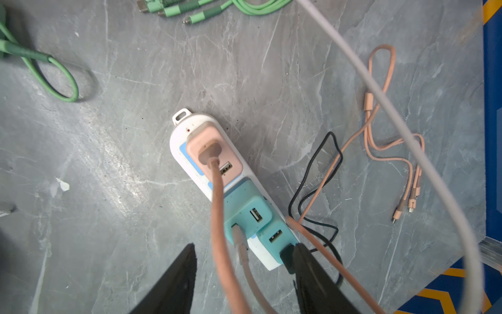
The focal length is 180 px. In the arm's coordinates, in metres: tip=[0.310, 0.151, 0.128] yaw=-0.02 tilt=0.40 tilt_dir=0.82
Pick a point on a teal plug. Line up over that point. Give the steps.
Teal plug: at (248, 211)
Going straight down, the gripper lands at: (231, 214)
Gap right in the picture ~ 0.013 m
Gap up in the picture ~ 0.001 m
Picture right, in the arm's axes = (cos(yaw), sin(yaw)) = (cos(-0.02), sin(-0.02)) = (1.000, -0.020)
Picture up, in the arm's axes = (-sin(yaw), cos(yaw)) = (0.020, 1.000)
Move = gap right * picture right + gap up * picture up = 0.013 * (1.000, -0.020) + 0.001 * (0.020, 1.000) = (0.013, 0.001) m
Target = tip + move = (0.310, 0.151) + (0.013, 0.001) = (0.323, 0.152) m
Distance to move = sqrt(0.013**2 + 0.001**2) = 0.013 m
Lined up before the move (within 0.02 m)? 0.013 < 0.02, so yes
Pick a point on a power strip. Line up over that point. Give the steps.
Power strip: at (187, 121)
Going straight down, the gripper lands at: (231, 214)
Gap right in the picture ~ -0.031 m
Gap up in the picture ~ 0.064 m
Picture right, in the arm's axes = (cos(yaw), sin(yaw)) = (cos(-0.02), sin(-0.02)) = (1.000, -0.020)
Picture up, in the arm's axes = (-sin(yaw), cos(yaw)) = (0.020, 1.000)
Move = gap right * picture right + gap up * picture up = -0.031 * (1.000, -0.020) + 0.064 * (0.020, 1.000) = (-0.030, 0.065) m
Target = tip + move = (0.310, 0.151) + (-0.030, 0.065) = (0.280, 0.216) m
Distance to move = sqrt((-0.030)**2 + 0.065**2) = 0.072 m
Lined up before the move (within 0.02 m)? 0.072 >= 0.02, so no
